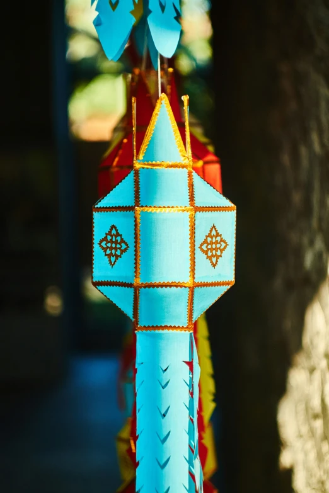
Input: Is the blue fabric panel @ (164, 247) small enough across to fit a 3 cm opening? Yes or no?
Output: no
Input: What's the distance to the lantern's pointed top @ (162, 138) from the camera position in cm?
Output: ~108.4 cm
Input: What does the lantern's pointed top @ (162, 138) measure lengthwise in cm?
Output: ~8.8 cm
